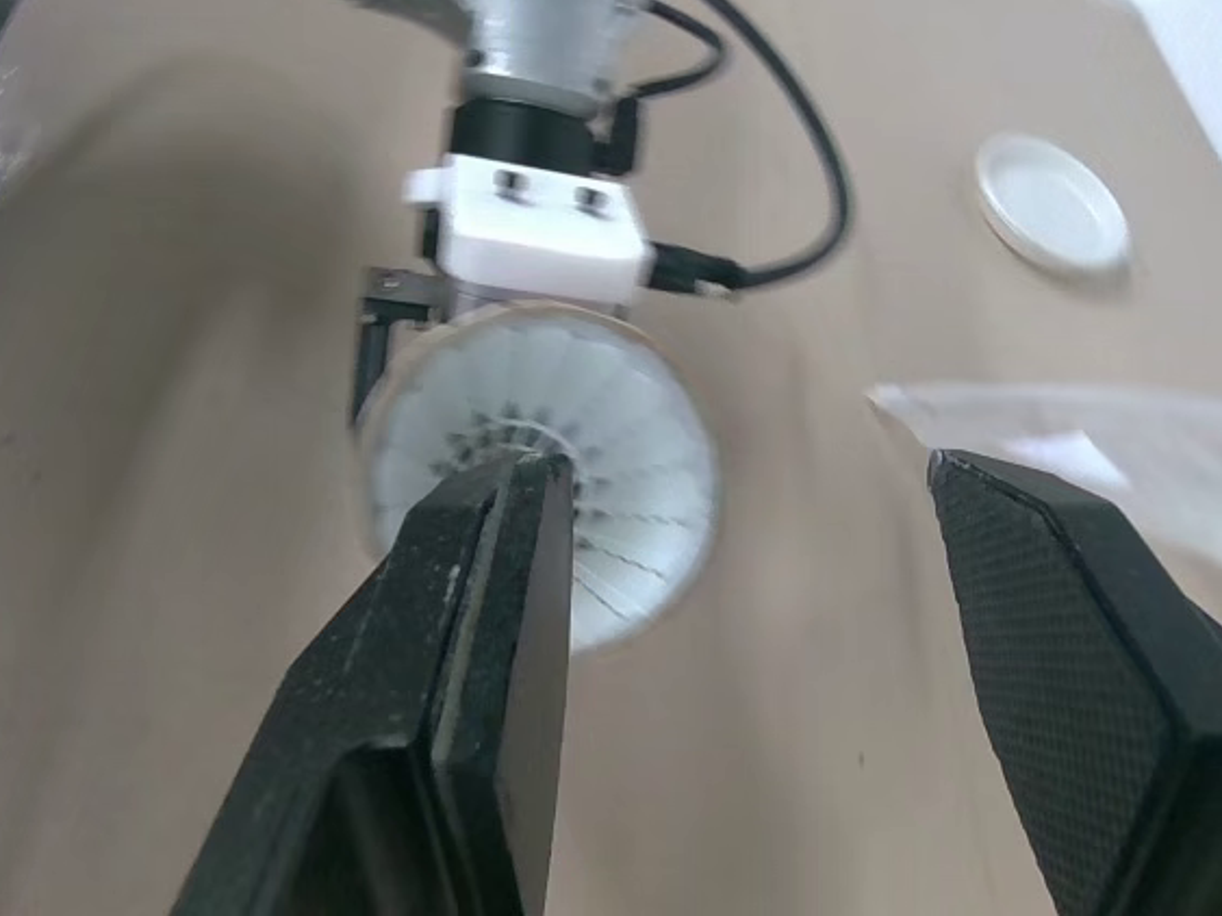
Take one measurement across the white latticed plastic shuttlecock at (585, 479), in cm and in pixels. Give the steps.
Real size ~ 7.2 cm
Opposite edges: (383, 382), (710, 539)
Size in pixels = sqrt((710 - 383)**2 + (539 - 382)**2) = 363 px
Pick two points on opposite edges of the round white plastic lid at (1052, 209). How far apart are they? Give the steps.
Real size ~ 10.9 cm
Opposite edges: (978, 160), (1126, 258)
Size in pixels = sqrt((1126 - 978)**2 + (258 - 160)**2) = 178 px
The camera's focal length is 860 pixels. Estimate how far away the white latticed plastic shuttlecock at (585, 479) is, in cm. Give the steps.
Distance = focal length * real size / size in pixels = 860 * 7.2 / 363 = 17.1 cm
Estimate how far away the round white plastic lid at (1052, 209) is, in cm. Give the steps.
Distance = focal length * real size / size in pixels = 860 * 10.9 / 178 = 52.7 cm
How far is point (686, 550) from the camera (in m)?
0.175
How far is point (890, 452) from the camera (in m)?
0.380
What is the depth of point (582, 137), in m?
0.258
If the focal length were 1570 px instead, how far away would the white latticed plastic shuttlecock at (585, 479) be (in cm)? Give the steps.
Distance = focal length * real size / size in pixels = 1570 * 7.2 / 363 = 31.1 cm
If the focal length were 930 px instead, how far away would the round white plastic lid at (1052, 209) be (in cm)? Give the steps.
Distance = focal length * real size / size in pixels = 930 * 10.9 / 178 = 56.9 cm
